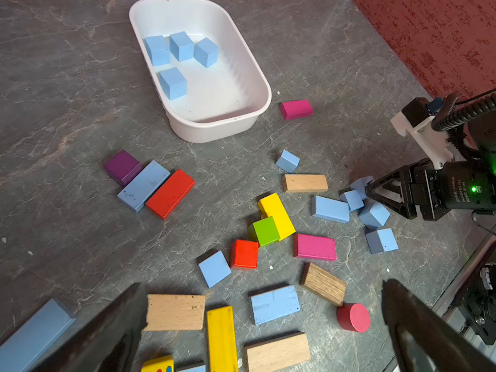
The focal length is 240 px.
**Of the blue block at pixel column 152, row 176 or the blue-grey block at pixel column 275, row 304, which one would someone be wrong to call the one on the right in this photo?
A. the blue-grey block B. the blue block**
B

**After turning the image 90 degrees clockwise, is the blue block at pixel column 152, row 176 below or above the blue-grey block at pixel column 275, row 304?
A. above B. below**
A

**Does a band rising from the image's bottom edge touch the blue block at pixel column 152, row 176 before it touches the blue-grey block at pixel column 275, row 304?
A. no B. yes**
A

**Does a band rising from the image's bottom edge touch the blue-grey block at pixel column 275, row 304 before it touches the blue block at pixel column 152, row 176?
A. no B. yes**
B

